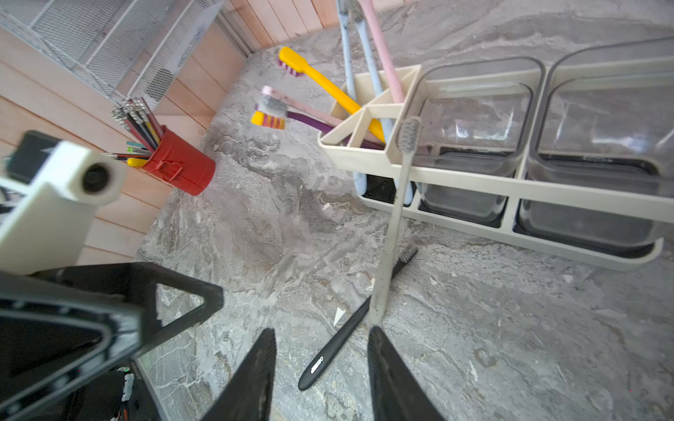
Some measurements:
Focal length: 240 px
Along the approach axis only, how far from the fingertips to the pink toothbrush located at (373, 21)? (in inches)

roughly 6.1 inches

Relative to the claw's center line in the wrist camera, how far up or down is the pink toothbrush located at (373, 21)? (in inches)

up by 5.0 inches

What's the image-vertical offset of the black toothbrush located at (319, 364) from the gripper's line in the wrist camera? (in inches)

down by 6.5 inches

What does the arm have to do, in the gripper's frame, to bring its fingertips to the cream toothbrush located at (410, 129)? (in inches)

right by 2.6 inches / up by 2.3 inches / forward by 4.9 inches

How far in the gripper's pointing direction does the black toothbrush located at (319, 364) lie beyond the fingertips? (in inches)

roughly 3.7 inches

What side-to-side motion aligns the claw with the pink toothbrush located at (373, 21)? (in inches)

right by 1.4 inches

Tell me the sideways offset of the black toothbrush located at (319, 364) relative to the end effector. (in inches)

left by 0.2 inches

